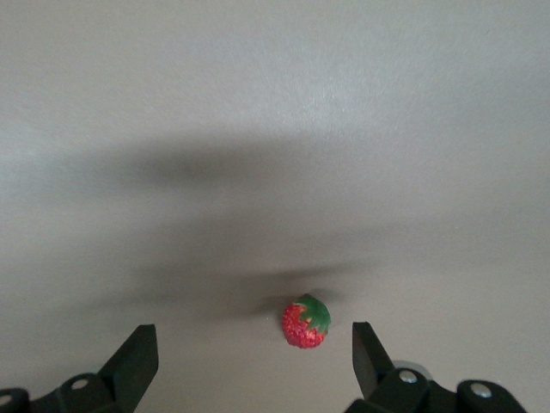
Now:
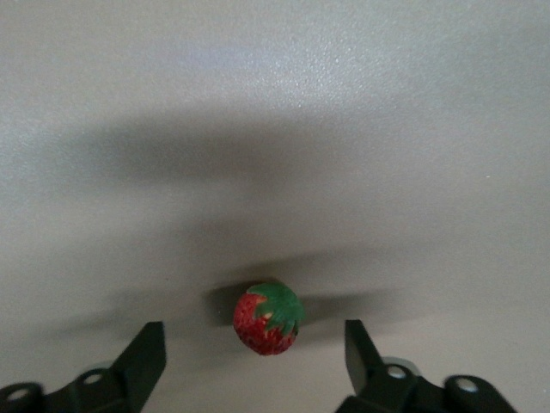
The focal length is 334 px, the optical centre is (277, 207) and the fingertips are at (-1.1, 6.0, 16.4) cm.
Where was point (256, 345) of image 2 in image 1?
[299, 341]
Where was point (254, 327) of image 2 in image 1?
[298, 328]
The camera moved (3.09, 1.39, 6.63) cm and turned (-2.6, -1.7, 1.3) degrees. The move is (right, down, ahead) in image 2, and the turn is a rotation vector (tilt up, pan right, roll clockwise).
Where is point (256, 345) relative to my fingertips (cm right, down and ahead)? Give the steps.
Match in image 1: (299, 341)
Lens distortion: small
With the camera's turn undone = (299, 341) rotated by (2.6, 1.7, -1.3) degrees = (311, 323)
Parallax in x = 311 - 256 = 55 px
Pixels from centre = 311 - 277 = 34 px
Depth = (focal length * move right - pixels from centre * move ahead) / parallax = (334 * 3.09 - 34 * 6.63) / 55 = (1032.06 - 225.42) / 55 = 806.64 / 55 = 14.7 cm
Right of the camera = (x - centre x) * depth / focal length = (256 - 277) * 14.7 / 334 = -0.9 cm
Down from the camera = (y - centre y) * depth / focal length = (345 - 207) * 14.7 / 334 = 6.1 cm
Offset = (right, down, depth) - fingertips = (-0.9, 6.1, 14.7) - (-1.1, 6.0, 16.4) = (0.2, 0.1, -1.7) cm
Between the fingers? yes
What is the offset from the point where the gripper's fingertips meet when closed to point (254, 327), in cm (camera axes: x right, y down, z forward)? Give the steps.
Match in image 1: (298, 328)
Lens distortion: small
With the camera's turn undone = (298, 328) rotated by (2.6, 1.7, -1.3) degrees = (310, 311)
Parallax in x = 310 - 254 = 56 px
Pixels from centre = 310 - 277 = 33 px
Depth = (focal length * move right - pixels from centre * move ahead) / parallax = (334 * 3.09 - 33 * 6.63) / 56 = (1032.06 - 218.79) / 56 = 813.27 / 56 = 14.5 cm
Right of the camera = (x - centre x) * depth / focal length = (254 - 277) * 14.5 / 334 = -1.0 cm
Down from the camera = (y - centre y) * depth / focal length = (327 - 207) * 14.5 / 334 = 5.2 cm
Offset = (right, down, depth) - fingertips = (-1.0, 5.2, 14.5) - (-1.1, 6.0, 16.4) = (0.1, -0.8, -1.9) cm
Between the fingers? yes
